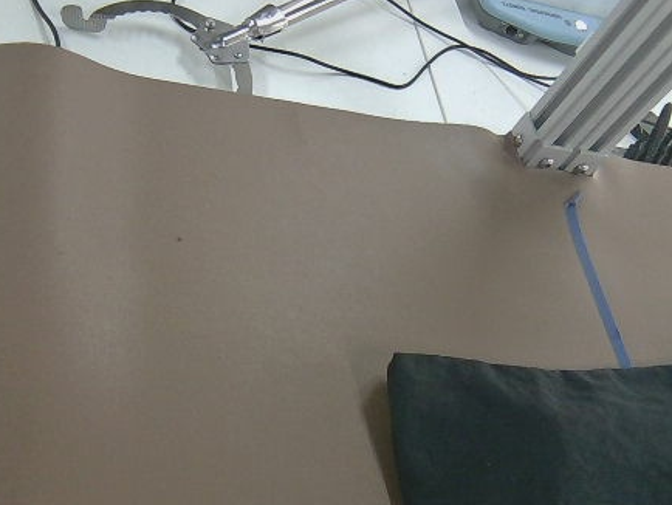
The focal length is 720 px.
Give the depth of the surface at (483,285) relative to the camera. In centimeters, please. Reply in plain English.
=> Close to 44.6 cm.
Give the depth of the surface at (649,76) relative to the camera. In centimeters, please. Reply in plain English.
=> Close to 46.3 cm.
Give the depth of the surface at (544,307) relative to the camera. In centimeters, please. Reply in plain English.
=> Close to 45.4 cm.
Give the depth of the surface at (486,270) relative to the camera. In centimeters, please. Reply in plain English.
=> Close to 45.4 cm.
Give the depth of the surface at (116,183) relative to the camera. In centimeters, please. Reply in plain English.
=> Close to 38.7 cm.
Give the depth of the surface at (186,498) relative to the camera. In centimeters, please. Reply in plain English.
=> Close to 30.7 cm.
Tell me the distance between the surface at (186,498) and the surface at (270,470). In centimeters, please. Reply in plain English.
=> Looks like 4.1 cm.
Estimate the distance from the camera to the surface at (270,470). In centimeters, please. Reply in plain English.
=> Roughly 32.8 cm.
